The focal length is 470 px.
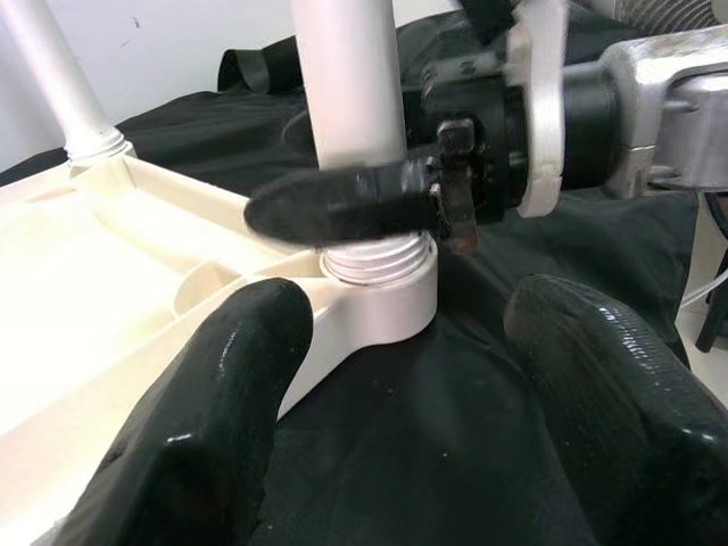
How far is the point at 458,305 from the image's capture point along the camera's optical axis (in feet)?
0.727

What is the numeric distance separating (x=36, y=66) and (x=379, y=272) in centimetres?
33.9

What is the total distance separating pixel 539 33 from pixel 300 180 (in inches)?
3.52

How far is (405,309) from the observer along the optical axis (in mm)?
200

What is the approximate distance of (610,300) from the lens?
77 millimetres

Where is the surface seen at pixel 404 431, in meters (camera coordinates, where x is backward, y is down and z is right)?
(-0.174, 0.059, 0.013)

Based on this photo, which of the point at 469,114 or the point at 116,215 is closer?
the point at 469,114

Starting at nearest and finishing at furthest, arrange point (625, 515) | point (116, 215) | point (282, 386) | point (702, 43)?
point (625, 515)
point (282, 386)
point (702, 43)
point (116, 215)

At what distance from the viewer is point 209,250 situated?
25.1 cm

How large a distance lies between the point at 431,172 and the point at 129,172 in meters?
0.272

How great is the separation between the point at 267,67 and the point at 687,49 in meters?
0.512

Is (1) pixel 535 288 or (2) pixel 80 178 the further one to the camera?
(2) pixel 80 178

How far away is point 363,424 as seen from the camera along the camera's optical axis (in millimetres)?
179

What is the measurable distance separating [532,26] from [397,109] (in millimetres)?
49

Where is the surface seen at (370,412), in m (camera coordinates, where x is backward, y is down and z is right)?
(-0.182, 0.054, 0.000)

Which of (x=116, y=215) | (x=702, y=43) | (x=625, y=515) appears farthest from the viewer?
(x=116, y=215)

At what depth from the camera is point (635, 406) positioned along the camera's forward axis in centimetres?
6.0

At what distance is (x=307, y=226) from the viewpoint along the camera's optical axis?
0.170m

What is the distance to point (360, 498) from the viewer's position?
0.156 meters

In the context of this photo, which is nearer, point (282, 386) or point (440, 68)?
point (282, 386)

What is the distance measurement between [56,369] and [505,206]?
0.199 meters

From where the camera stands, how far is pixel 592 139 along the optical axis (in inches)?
6.37

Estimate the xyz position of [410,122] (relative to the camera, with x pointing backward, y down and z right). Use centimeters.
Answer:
(-17.6, -5.8, 1.5)
